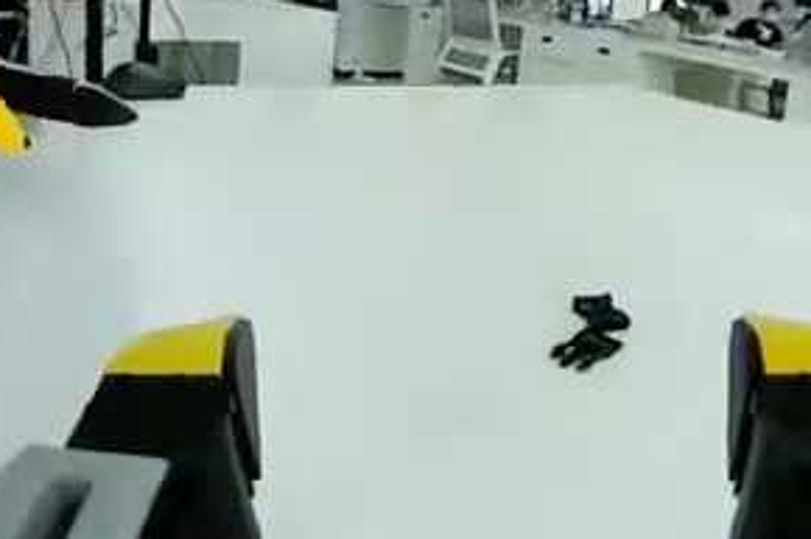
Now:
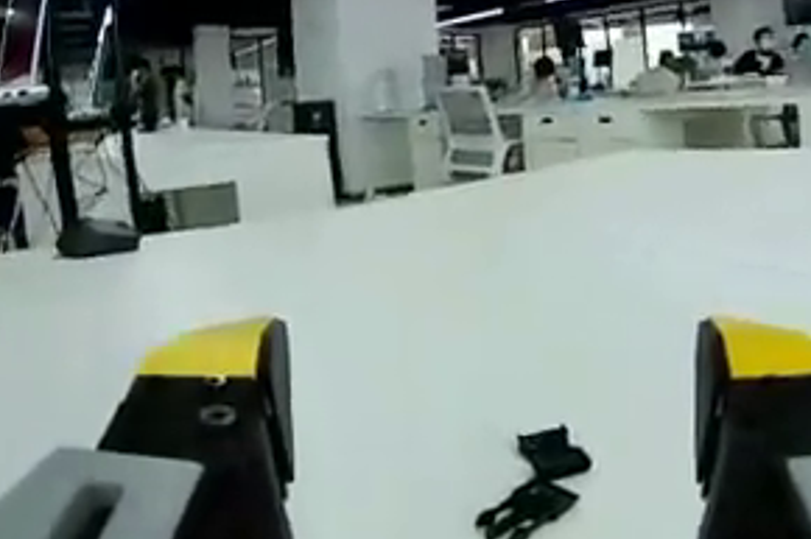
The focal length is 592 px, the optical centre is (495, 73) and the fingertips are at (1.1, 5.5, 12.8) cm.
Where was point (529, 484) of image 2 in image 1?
[585, 332]
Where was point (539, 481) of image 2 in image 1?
[592, 331]
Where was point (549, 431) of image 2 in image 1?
[597, 296]
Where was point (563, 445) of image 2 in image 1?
[609, 307]
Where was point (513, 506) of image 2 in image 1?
[575, 345]
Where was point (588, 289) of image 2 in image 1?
[606, 206]
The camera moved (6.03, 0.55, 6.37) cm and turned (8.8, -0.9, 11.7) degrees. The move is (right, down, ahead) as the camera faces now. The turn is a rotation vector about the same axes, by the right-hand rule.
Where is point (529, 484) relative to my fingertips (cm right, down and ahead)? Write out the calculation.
Same point in image 1: (585, 332)
Lens distortion: too large to triangulate
Estimated depth ≈ 16.3 cm
Right of the camera ≈ 1.2 cm
Down from the camera ≈ 13.8 cm
From the fingertips = (right, down, depth) - fingertips = (1.2, 13.8, 16.3) - (1.1, 5.5, 12.8) = (0.1, 8.3, 3.5) cm
If I closed now, would that point be between the fingertips? no
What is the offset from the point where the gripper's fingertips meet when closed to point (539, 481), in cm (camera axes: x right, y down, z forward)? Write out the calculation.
Same point in image 1: (592, 331)
Lens distortion: too large to triangulate
Estimated depth ≈ 16.5 cm
Right of the camera ≈ 1.5 cm
Down from the camera ≈ 13.8 cm
From the fingertips = (right, down, depth) - fingertips = (1.5, 13.8, 16.5) - (1.1, 5.5, 12.8) = (0.4, 8.3, 3.7) cm
If I closed now, would that point be between the fingertips? no
